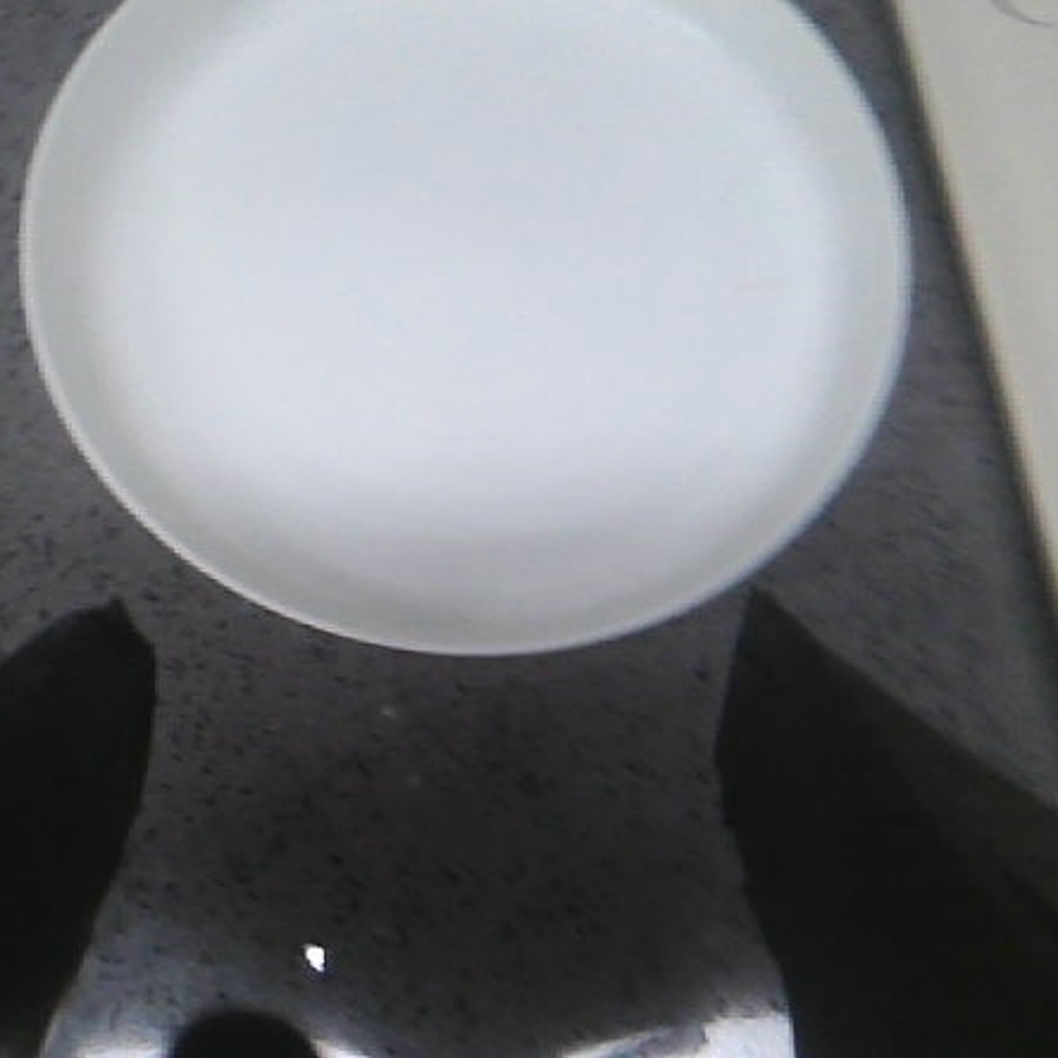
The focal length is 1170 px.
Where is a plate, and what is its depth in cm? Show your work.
Location: (468, 253)
Edge pixels: (25, 284), (906, 284)
Span in pixels = 906 - 25 = 881 px
Physical span ≈ 18.4 cm
Depth = focal length · physical span / span in pixels = 1170 · 18.4 / 881 = 24.4 cm
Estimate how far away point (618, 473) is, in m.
0.247
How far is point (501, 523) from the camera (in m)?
0.244
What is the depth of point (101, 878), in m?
0.106
